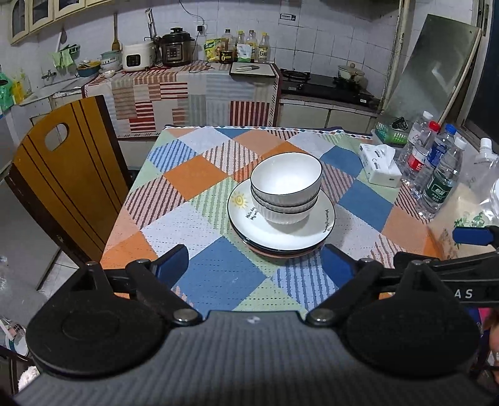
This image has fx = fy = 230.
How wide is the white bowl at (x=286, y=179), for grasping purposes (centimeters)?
11.5 cm
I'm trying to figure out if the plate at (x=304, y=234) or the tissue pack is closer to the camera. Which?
the plate
